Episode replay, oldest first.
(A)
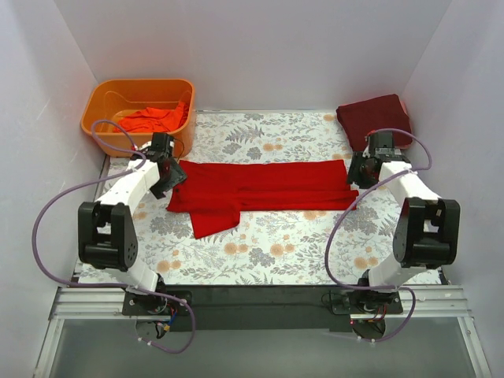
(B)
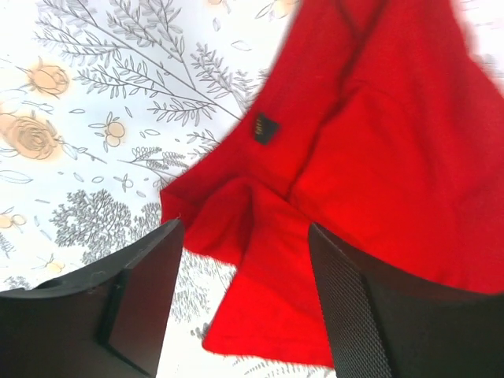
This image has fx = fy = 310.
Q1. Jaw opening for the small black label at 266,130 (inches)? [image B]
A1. 0.6 in

